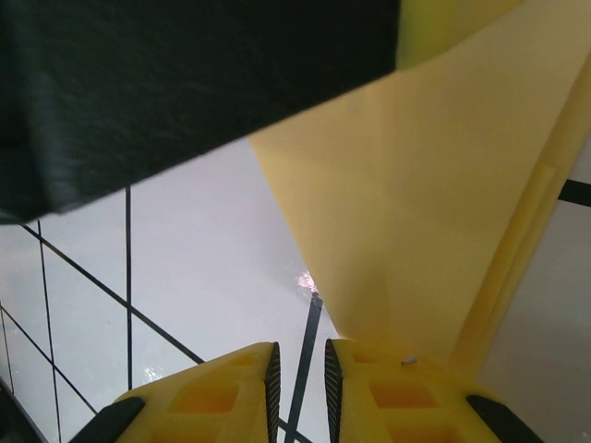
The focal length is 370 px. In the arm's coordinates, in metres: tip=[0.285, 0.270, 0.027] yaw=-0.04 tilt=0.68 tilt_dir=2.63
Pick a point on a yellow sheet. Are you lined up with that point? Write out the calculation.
Yellow sheet: at (399, 179)
Going straight down, the gripper lands at: (336, 334)
Error right in the picture ≈ 0.018 m
Error up in the picture ≈ 0.045 m
Picture right, in the arm's axes = (cos(yaw), sin(yaw)) = (cos(-0.04), sin(-0.04)) = (0.999, -0.040)
Picture up, in the arm's axes = (-sin(yaw), cos(yaw)) = (0.040, 0.999)
Move = error right × picture right + error up × picture up = 0.018 × (0.999, -0.040) + 0.045 × (0.040, 0.999) = (0.020, 0.044) m
Target = tip + move = (0.285, 0.270) + (0.020, 0.044) = (0.305, 0.314) m
Distance to move = √(0.020² + 0.044²) = 0.048 m
Lined up (within 0.02 m)? 0.048 ≥ 0.02, so no
